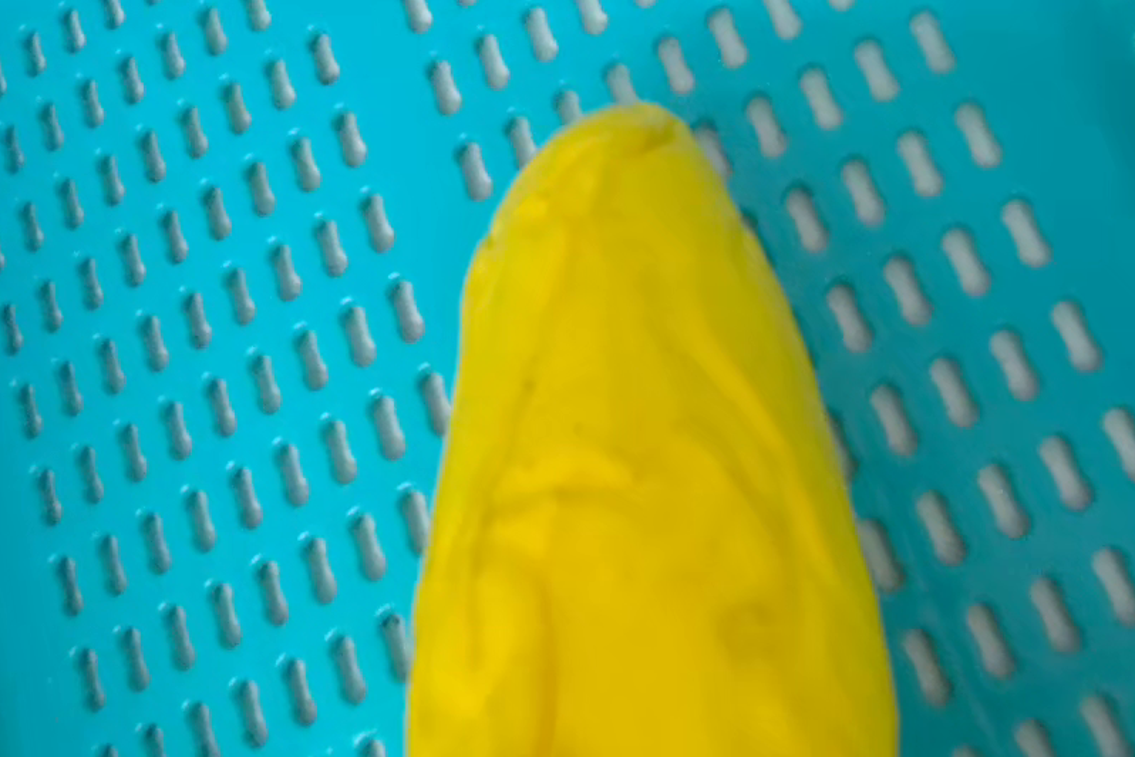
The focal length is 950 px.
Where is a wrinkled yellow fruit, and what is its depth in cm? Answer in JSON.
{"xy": [647, 707], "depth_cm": 6.6}
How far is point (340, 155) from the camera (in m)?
0.163
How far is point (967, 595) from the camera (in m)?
0.130
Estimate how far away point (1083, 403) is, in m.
0.129
